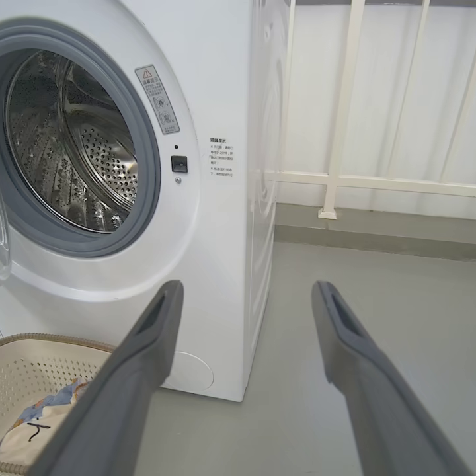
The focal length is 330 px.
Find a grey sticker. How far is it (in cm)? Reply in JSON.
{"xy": [158, 99], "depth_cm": 38.8}
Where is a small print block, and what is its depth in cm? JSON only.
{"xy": [222, 158], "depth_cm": 38.6}
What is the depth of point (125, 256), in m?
0.504
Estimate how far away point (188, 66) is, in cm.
35.1
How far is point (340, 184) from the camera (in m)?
1.123
